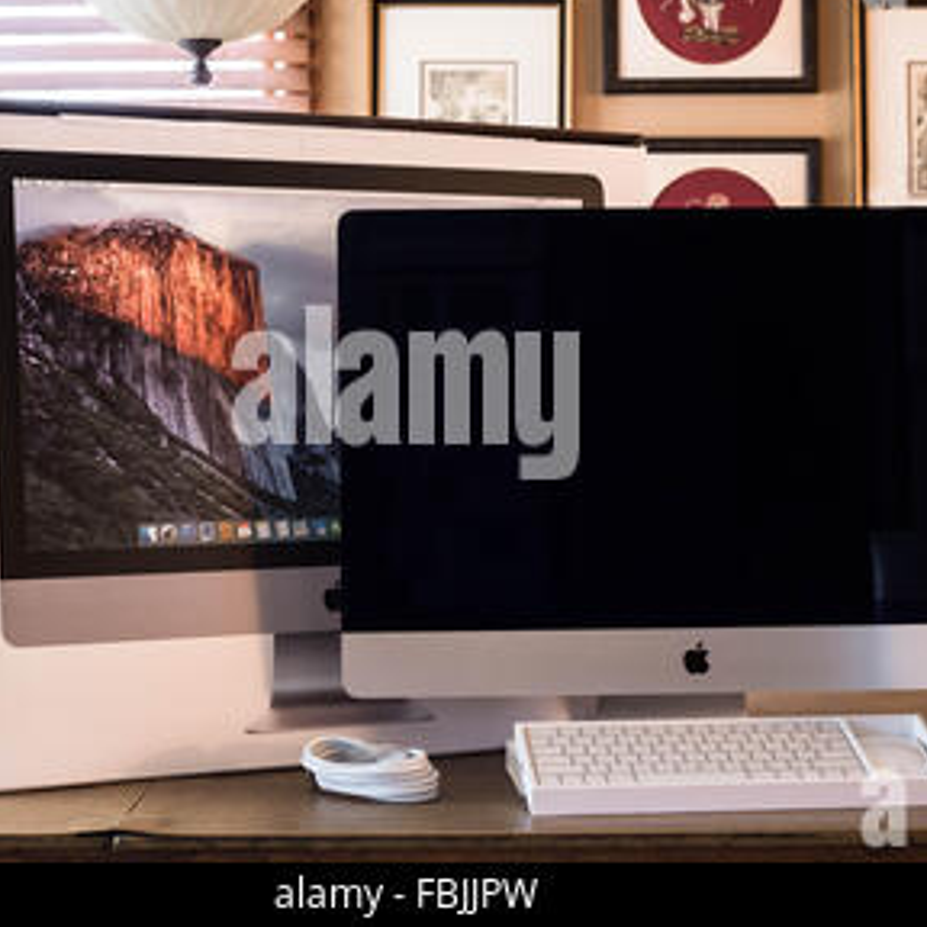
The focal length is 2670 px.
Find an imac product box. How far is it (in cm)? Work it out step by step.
Pixel: (133, 436)
Endpoints: (4, 790), (249, 120)
Span in the image = sqrt((249 - 4)**2 + (790 - 120)**2) = 713 px
Physical span ~ 66.7 cm
Depth = focal length * physical span / span in the image = 2670 * 66.7 / 713 = 249.8 cm
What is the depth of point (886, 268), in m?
2.495
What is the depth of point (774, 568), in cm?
247.9
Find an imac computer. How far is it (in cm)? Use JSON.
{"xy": [683, 449], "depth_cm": 248.1}
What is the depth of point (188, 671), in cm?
250.0
